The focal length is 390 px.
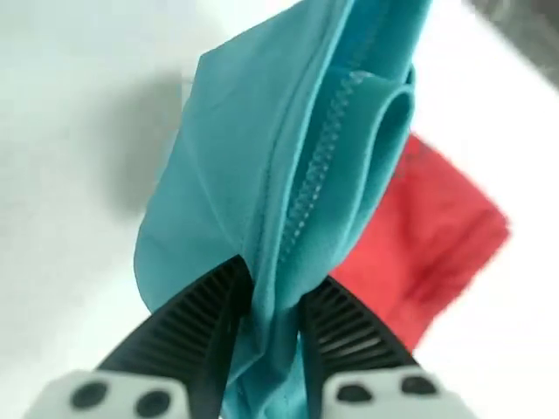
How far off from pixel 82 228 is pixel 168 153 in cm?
7.2

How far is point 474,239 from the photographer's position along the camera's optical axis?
0.270 meters

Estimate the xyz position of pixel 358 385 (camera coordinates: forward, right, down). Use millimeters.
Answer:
(77, 14, 34)

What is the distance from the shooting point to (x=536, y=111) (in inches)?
13.97

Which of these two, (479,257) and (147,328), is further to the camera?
(479,257)

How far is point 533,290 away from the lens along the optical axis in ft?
1.189

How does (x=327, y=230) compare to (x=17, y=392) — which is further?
(x=17, y=392)

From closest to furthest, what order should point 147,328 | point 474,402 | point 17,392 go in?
1. point 147,328
2. point 17,392
3. point 474,402

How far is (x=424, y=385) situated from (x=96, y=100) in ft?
0.826

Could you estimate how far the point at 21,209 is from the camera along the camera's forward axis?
24.2cm

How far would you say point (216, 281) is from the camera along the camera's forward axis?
0.113 metres

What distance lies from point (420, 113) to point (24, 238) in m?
0.297

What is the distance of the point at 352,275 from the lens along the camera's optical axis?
0.258 metres

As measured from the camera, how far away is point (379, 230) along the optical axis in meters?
0.264

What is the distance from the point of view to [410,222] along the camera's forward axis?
10.51 inches

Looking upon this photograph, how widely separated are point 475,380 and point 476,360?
0.055 feet

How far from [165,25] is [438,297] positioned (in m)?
0.259

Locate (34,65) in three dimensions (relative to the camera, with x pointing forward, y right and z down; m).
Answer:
(0.241, -0.155, -0.088)

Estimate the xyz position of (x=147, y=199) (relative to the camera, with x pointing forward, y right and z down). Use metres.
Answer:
(0.262, -0.094, -0.007)

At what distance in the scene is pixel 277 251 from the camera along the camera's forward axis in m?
0.109

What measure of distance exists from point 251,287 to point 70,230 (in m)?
0.182

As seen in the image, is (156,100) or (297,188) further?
(156,100)

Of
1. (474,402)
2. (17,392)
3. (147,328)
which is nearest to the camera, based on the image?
(147,328)
